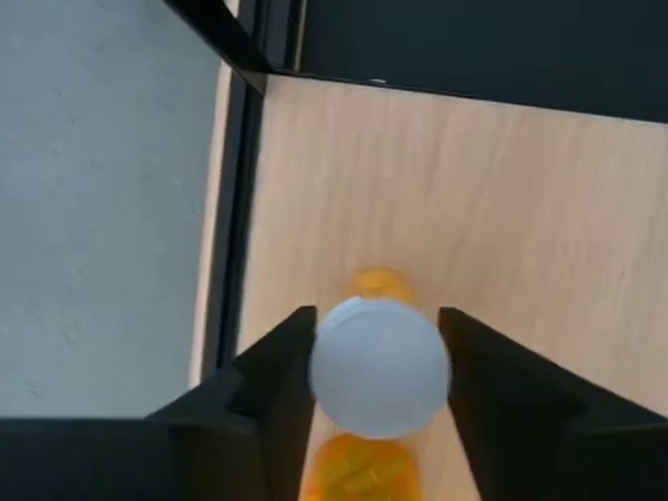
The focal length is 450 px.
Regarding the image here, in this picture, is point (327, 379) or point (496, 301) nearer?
point (327, 379)

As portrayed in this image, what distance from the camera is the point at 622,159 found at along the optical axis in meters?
0.127

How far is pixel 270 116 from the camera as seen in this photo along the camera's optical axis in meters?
0.136

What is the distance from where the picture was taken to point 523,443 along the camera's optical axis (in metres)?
0.066

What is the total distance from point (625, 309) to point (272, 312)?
4.20 inches

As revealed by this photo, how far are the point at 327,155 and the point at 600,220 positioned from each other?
82 mm

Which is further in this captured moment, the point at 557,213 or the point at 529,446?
the point at 557,213

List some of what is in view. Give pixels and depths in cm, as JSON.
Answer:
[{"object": "orange bottle", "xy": [376, 375], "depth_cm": 8.2}]

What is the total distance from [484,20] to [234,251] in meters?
0.129

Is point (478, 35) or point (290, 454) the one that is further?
point (478, 35)

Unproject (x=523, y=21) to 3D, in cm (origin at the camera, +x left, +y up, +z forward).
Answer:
(-7.2, 8.7, 16.9)

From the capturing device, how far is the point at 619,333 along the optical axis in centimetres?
13.3

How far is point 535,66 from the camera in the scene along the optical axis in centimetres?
17.0

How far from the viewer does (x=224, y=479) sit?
0.044 m

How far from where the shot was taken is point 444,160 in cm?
13.2

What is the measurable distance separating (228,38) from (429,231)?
0.246 ft

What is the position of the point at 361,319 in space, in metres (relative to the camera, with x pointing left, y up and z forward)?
(-0.005, -0.013, 0.083)

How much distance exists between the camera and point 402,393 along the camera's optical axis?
8.2 cm
